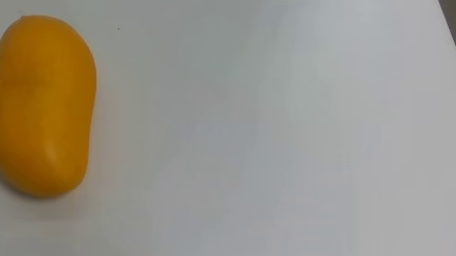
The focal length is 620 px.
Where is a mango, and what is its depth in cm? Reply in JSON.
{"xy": [39, 106], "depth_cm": 36.4}
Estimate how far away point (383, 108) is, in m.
0.43
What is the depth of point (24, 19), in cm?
41.6
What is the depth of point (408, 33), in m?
0.47
